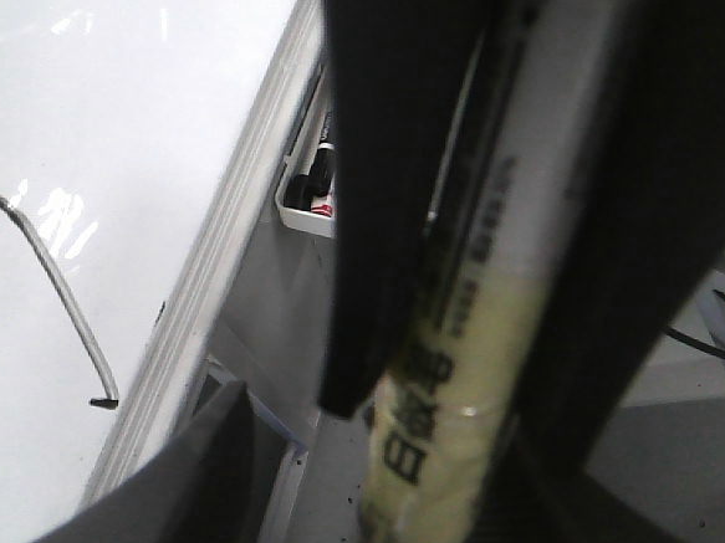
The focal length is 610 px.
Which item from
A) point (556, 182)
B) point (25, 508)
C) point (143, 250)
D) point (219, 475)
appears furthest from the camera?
point (143, 250)

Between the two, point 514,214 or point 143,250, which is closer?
point 514,214

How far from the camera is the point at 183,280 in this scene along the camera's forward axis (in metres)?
0.22

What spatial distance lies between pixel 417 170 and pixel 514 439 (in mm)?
40

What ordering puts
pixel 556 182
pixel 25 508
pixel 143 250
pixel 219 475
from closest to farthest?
pixel 556 182, pixel 219 475, pixel 25 508, pixel 143 250

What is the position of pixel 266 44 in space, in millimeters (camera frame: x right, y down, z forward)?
(-40, -95, 253)

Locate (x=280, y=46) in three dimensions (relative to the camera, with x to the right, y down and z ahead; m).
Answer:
(-0.036, -0.098, 0.266)

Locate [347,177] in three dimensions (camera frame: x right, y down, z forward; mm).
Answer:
(-2, -10, 62)

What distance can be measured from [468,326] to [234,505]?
0.172 feet

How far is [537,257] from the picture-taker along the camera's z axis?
64 mm

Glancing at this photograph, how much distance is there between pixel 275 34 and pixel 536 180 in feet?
0.73

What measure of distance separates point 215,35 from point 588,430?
0.765 ft

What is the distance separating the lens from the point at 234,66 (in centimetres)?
25.0

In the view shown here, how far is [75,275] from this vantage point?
21.6 centimetres

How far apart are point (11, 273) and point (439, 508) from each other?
0.627 feet

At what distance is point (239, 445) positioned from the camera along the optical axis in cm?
9.8

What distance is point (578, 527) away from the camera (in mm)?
71

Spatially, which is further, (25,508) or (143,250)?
(143,250)

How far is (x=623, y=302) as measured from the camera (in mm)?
63

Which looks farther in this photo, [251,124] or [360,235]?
[251,124]

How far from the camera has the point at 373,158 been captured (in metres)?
0.06

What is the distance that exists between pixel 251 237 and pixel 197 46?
0.09m

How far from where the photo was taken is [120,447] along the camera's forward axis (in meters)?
0.20
